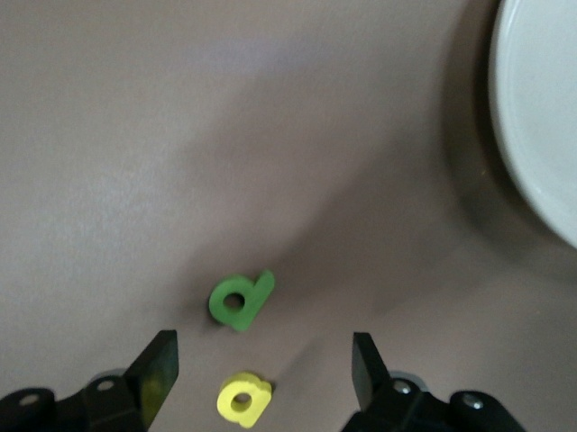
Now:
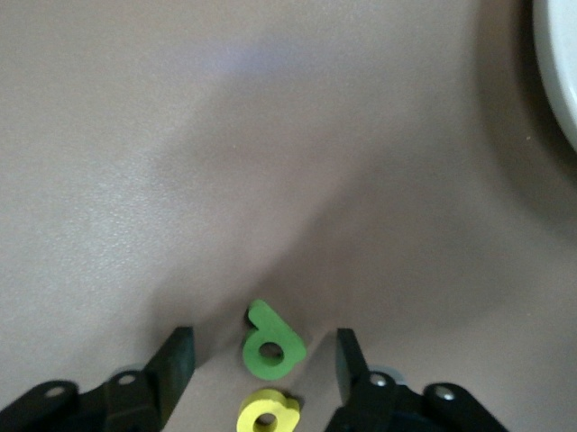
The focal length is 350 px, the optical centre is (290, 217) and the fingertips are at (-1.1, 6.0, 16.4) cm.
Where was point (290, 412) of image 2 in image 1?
[263, 393]
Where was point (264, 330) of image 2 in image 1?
[253, 313]
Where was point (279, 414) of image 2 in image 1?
[254, 394]
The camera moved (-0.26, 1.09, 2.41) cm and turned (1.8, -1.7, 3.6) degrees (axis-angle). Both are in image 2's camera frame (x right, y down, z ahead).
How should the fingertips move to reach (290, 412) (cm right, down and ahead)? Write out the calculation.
Match in image 1: (263, 393)
Lens distortion: small
Corrected for the turn = (263, 393) rotated by (-1.8, 1.7, -3.6) degrees = (285, 408)
Shift in x = 285 - 290 = -5 px, too small to triangulate
Depth ~ 15.4 cm
Right of the camera = (x - centre x) * depth / focal length = (290 - 290) * 15.4 / 350 = 0.0 cm
Down from the camera = (y - centre y) * depth / focal length = (412 - 217) * 15.4 / 350 = 8.6 cm
Offset = (right, down, depth) - fingertips = (0.0, 8.6, 15.4) - (-1.1, 6.0, 16.4) = (1.1, 2.6, -1.0) cm
Would closing now pinch that exact spot? no
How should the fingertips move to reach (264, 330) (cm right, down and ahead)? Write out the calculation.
Match in image 1: (253, 313)
Lens distortion: small
Corrected for the turn = (253, 313) rotated by (-1.8, 1.7, -3.6) degrees = (270, 327)
Shift in x = 270 - 264 = 6 px, too small to triangulate
Depth ~ 14.8 cm
Right of the camera = (x - centre x) * depth / focal length = (264 - 290) * 14.8 / 350 = -1.1 cm
Down from the camera = (y - centre y) * depth / focal length = (330 - 217) * 14.8 / 350 = 4.8 cm
Offset = (right, down, depth) - fingertips = (-1.1, 4.8, 14.8) - (-1.1, 6.0, 16.4) = (0.0, -1.2, -1.6) cm
Would closing now pinch that exact spot? maybe
